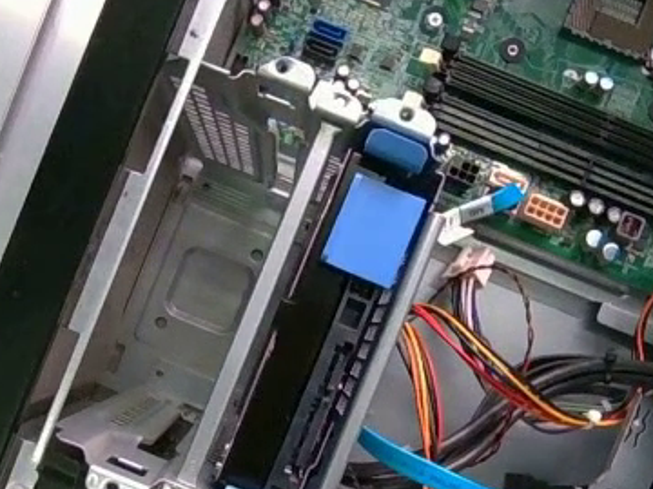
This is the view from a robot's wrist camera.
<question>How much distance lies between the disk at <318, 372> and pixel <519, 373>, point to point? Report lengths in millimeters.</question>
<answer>110</answer>
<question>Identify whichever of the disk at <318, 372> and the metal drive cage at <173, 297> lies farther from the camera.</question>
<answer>metal drive cage</answer>
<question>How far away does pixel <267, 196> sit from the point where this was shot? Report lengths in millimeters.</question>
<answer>353</answer>
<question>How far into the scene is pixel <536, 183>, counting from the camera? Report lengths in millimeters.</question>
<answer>349</answer>
